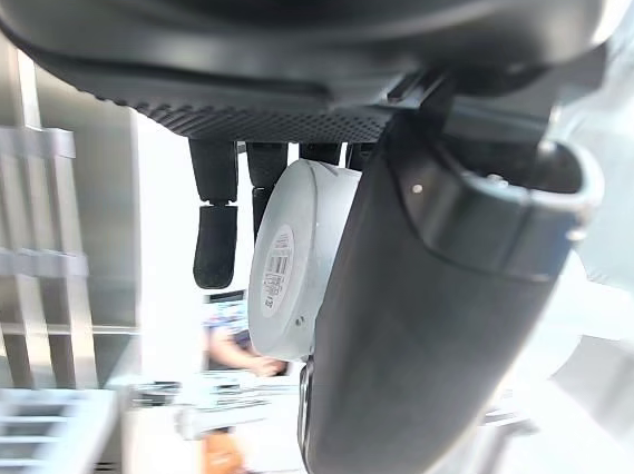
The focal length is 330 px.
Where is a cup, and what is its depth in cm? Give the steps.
Position in the image: (298, 256)
Endpoints: (265, 355), (321, 163)
Apparent size = sqrt((321 - 265)^2 + (355 - 163)^2) = 200 px
Actual size: about 6.3 cm
Distance from the camera = focal length * actual size / apparent size = 330 * 6.3 / 200 = 10.4 cm
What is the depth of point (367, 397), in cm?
6.4
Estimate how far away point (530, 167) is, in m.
0.048
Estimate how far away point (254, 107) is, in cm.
6.1
